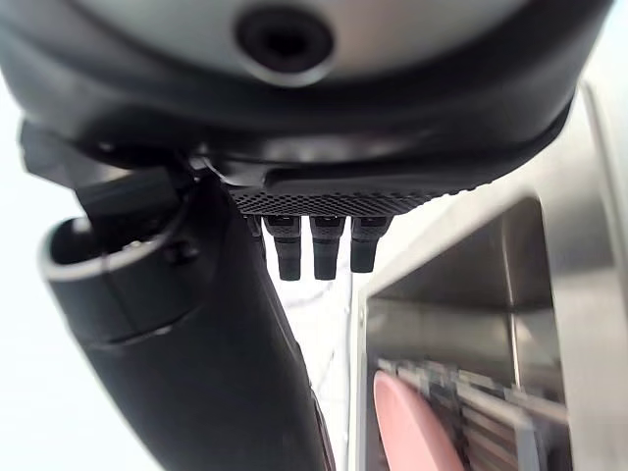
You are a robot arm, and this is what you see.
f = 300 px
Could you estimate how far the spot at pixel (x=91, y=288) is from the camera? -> Maybe 4.7 centimetres.
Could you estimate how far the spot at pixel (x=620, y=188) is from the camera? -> Maybe 8.6 centimetres.
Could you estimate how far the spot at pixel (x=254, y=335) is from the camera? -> Maybe 6.4 centimetres.
